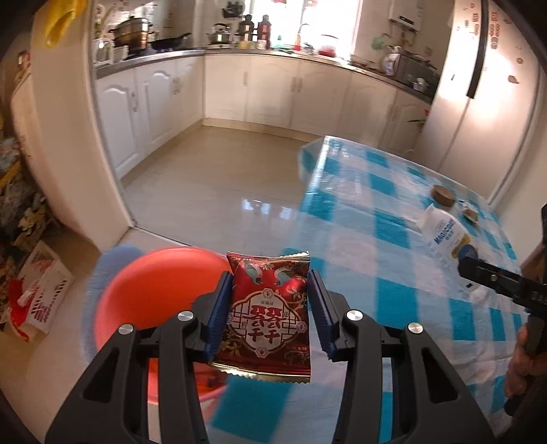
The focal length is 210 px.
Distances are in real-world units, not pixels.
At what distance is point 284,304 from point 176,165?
57.77 inches

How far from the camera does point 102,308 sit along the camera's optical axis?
7.48 inches

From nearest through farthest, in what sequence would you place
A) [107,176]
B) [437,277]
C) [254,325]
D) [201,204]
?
[254,325]
[437,277]
[107,176]
[201,204]

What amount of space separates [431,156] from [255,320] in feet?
4.579

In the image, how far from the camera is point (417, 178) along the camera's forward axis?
1.245ft

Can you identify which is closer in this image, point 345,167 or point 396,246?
point 396,246

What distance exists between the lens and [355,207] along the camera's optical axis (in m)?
0.267

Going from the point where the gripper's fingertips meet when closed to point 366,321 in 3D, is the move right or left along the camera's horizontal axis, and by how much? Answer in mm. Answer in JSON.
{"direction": "right", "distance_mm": 38}

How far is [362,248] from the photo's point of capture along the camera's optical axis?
216 mm

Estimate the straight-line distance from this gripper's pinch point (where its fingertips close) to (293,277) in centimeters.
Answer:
2.3

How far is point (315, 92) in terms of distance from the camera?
1.429m

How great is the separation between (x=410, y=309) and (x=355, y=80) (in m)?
1.715

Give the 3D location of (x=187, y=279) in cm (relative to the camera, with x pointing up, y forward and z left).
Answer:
(-8.8, 29.7, 12.7)

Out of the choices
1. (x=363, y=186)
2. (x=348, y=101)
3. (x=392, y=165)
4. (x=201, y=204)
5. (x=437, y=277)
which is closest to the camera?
(x=437, y=277)

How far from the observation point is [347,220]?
24.5 centimetres

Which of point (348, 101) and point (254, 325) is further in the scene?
point (348, 101)

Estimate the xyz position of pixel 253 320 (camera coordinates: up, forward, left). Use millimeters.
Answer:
(-48, 95, 8)

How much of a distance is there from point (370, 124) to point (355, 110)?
18.3cm

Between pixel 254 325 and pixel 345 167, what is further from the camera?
pixel 345 167

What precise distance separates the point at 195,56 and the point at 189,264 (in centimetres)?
178.1

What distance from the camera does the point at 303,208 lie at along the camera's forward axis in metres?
0.250

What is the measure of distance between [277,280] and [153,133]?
1.519 metres

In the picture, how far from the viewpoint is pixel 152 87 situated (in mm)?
988

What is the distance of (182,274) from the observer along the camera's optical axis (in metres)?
0.291

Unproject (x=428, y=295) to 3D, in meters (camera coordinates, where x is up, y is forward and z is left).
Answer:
(-0.082, 0.176, -0.178)

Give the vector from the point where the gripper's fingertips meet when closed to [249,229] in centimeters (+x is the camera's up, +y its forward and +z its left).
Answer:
(0.2, 88.2, 10.5)

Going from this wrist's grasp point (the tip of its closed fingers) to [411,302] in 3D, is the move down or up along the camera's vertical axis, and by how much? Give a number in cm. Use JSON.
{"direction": "down", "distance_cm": 4.7}
